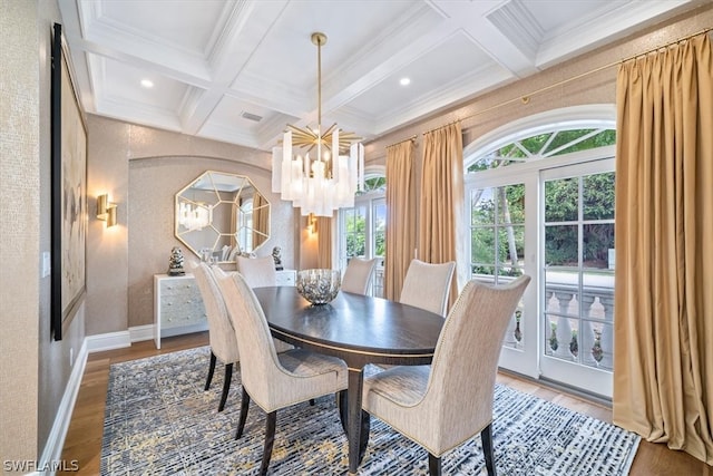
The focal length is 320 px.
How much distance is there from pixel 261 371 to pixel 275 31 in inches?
93.3

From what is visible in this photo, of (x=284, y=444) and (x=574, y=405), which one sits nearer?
(x=284, y=444)

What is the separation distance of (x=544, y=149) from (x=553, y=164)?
7.3 inches

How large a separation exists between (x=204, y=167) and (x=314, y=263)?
231 cm

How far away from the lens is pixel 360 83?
283cm

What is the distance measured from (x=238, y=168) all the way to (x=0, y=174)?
11.8 ft

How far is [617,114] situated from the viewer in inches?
85.0

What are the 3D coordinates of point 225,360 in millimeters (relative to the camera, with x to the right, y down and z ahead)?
(-908, 850, 2188)

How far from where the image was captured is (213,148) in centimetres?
448

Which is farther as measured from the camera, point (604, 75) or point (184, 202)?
point (184, 202)

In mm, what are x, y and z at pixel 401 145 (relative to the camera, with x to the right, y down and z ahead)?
(545, -1117, 3809)

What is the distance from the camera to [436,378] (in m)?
1.30

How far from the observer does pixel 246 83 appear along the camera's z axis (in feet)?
9.77

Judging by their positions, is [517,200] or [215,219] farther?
[215,219]

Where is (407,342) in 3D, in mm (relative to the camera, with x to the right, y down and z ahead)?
(243, 503, 1514)

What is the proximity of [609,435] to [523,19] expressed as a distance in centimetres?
283

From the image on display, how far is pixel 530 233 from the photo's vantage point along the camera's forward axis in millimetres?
2871

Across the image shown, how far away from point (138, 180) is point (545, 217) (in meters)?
4.66

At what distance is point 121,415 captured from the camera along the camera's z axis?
2.18 meters

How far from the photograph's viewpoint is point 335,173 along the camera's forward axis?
2.34m

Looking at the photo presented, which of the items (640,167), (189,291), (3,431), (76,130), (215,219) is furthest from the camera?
(215,219)

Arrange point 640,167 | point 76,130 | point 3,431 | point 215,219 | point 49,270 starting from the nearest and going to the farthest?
point 3,431 < point 49,270 < point 640,167 < point 76,130 < point 215,219

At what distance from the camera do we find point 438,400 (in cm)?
129
